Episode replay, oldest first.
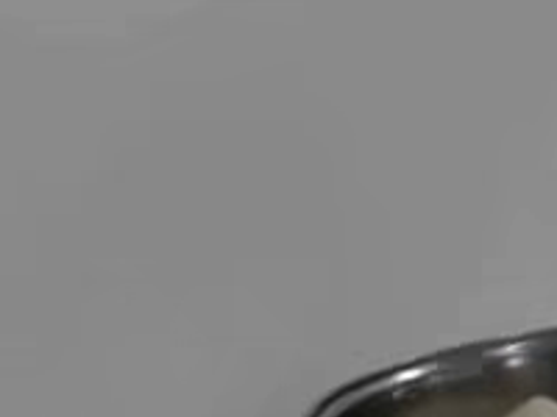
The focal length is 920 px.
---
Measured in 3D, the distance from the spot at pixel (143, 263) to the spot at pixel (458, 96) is 10.5 inches.
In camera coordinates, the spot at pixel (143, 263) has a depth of 26.5 inches.
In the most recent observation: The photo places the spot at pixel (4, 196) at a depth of 25.6 inches.
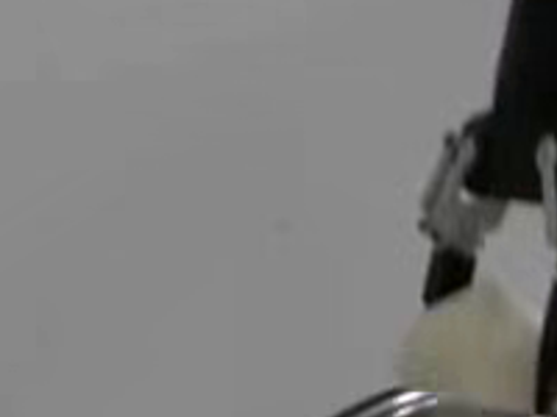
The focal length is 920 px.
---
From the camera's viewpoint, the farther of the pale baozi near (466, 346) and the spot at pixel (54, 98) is the spot at pixel (54, 98).
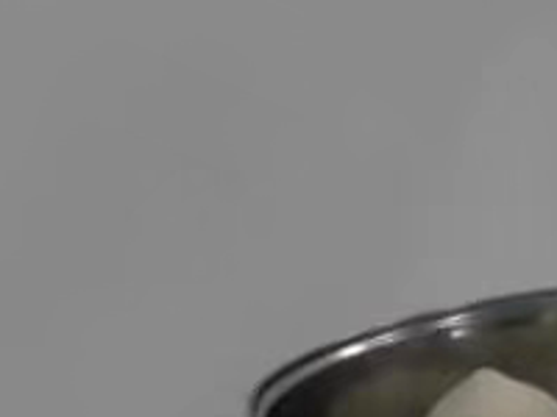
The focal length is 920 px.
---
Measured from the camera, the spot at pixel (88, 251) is 25.7 inches away.
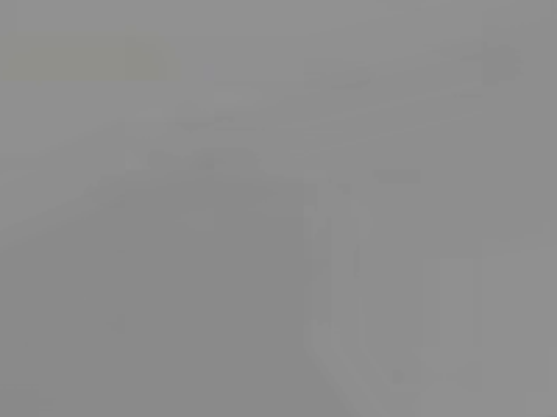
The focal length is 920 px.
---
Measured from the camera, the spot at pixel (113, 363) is 25.9 inches away.
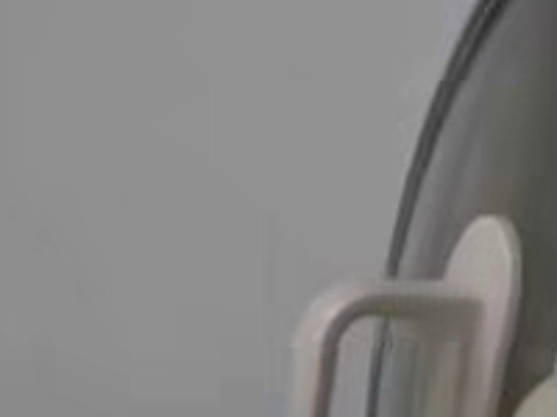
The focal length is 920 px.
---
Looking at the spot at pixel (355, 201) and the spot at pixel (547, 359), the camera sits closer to the spot at pixel (547, 359).
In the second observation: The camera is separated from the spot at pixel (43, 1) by 26.5 inches.
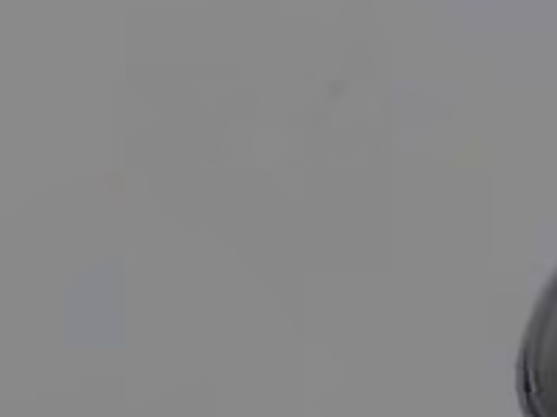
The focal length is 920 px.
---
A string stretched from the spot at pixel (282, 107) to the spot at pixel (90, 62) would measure 4.6 inches.
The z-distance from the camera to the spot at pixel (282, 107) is 22.5 inches.
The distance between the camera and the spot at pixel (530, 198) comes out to 23.7 inches.
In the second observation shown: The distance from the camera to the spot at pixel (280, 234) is 27.9 inches.
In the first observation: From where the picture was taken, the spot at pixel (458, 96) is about 28.7 inches away.
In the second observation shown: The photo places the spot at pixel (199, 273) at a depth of 27.3 inches.
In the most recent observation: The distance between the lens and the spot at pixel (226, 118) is 22.3 inches.
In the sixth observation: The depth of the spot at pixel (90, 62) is 21.6 inches.
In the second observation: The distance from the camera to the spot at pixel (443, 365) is 16.4 inches.
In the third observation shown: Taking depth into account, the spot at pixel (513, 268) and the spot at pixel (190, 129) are 10.9 inches apart.
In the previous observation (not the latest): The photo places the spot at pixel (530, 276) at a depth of 13.9 inches.
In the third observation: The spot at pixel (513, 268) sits 29.4 inches from the camera.
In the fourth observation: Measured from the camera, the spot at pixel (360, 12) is 28.7 inches away.
